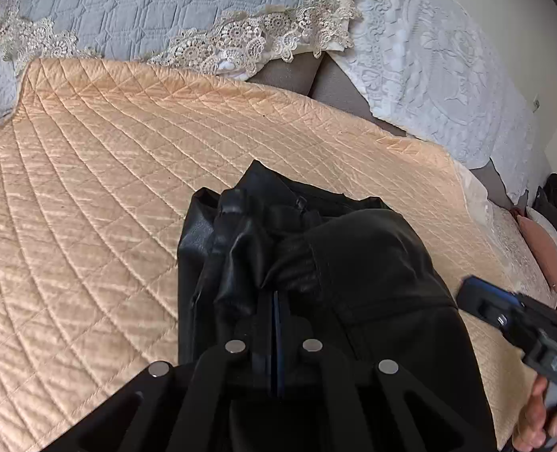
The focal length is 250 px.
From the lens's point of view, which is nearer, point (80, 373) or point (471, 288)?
point (80, 373)

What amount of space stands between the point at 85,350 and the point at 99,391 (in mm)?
24

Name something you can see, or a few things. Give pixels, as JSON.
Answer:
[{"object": "black jacket", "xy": [351, 263]}]

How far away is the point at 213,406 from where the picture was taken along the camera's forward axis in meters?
0.047

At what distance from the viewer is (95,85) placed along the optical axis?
0.232m

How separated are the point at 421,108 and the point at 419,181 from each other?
7.49 inches

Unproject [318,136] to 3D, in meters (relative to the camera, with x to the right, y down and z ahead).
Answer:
(0.069, -0.150, 0.389)

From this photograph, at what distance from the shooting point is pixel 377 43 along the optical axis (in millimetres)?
353

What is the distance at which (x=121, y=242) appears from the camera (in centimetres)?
14.2

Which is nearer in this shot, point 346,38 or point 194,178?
point 194,178

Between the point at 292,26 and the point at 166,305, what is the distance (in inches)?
16.58

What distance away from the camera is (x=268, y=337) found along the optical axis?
79mm

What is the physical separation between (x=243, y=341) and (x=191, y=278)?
0.059 m

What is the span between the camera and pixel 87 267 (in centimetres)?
11.9

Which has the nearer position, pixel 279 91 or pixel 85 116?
pixel 85 116

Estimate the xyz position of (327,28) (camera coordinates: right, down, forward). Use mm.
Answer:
(90, -346, 320)

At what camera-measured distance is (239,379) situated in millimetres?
63

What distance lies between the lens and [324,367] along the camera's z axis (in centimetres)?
6.1
